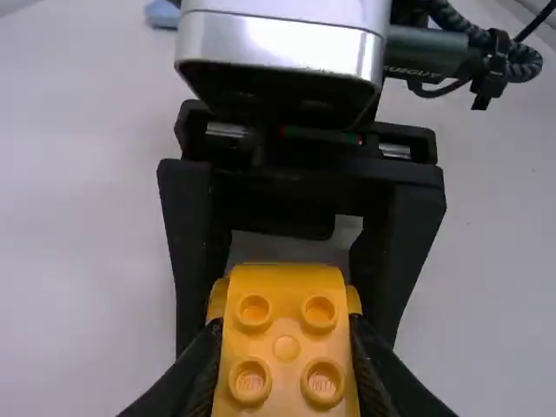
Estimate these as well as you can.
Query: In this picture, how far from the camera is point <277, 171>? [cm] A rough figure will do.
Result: 12
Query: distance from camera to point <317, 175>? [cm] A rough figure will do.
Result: 12
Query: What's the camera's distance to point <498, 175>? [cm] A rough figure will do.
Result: 23
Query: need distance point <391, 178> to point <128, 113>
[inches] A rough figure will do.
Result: 9
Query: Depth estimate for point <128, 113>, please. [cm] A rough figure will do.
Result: 26
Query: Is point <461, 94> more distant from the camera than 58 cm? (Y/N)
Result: N.
